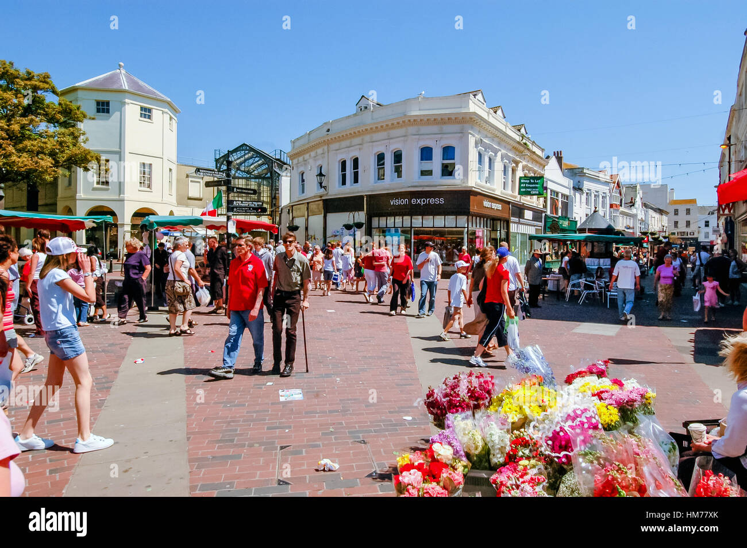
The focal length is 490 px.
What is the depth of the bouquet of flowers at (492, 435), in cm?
298.6
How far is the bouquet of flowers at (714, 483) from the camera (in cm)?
232.2
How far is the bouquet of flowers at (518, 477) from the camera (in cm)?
261.5
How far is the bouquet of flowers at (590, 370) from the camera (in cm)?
387.3
